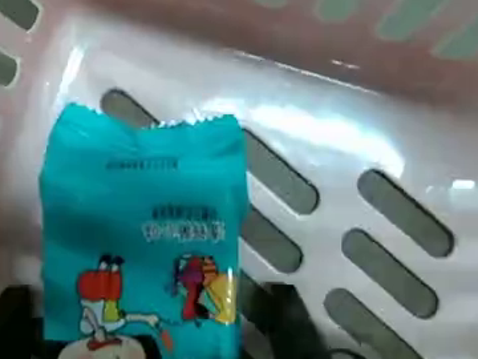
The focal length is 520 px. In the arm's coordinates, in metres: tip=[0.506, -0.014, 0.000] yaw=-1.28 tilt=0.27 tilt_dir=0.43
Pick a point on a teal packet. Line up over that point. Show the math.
Teal packet: pixel (142, 261)
Going straight down, the gripper lands at: (154, 296)
Error right in the picture: about 0.000 m
Error up in the picture: about 0.016 m
Picture right, in the arm's axes = (cos(yaw), sin(yaw)) = (cos(-1.28), sin(-1.28)) = (0.287, -0.958)
Picture up, in the arm's axes = (-sin(yaw), cos(yaw)) = (0.958, 0.287)
Move = error right * picture right + error up * picture up = 0.000 * (0.287, -0.958) + 0.016 * (0.958, 0.287) = (0.015, 0.005) m
Target = tip + move = (0.506, -0.014) + (0.015, 0.005) = (0.521, -0.009) m
Length of the move = sqrt(0.015^2 + 0.005^2) = 0.016 m
Lined up to begin with (within 0.02 m)? 0.016 < 0.02, so yes
